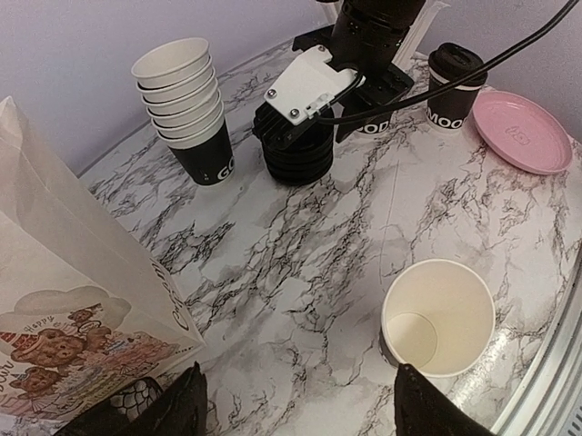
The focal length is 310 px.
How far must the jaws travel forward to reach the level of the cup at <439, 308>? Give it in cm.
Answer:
14.1 cm along the approach axis.
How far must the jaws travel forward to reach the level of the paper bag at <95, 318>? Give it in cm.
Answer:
6.8 cm along the approach axis.
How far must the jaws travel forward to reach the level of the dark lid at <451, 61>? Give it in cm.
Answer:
34.1 cm along the approach axis.
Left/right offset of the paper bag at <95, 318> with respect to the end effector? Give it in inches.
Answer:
For the paper bag at <95, 318>: 5.5 in to the left.
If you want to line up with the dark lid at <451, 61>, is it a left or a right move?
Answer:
It's right for the dark lid at <451, 61>.
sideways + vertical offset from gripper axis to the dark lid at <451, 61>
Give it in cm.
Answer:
The in-plane displacement from the gripper axis to the dark lid at <451, 61> amounts to 20.8 cm to the right and 14.7 cm up.
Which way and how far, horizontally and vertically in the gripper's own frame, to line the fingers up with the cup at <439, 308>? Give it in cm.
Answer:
Aligning the claw with the cup at <439, 308> in the gripper's own frame takes 13.2 cm to the right and 9.3 cm down.
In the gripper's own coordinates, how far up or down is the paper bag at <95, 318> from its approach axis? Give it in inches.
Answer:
The TCP, moving up or down in the gripper's own frame to center on the paper bag at <95, 318>, needs to go 1.7 in down.
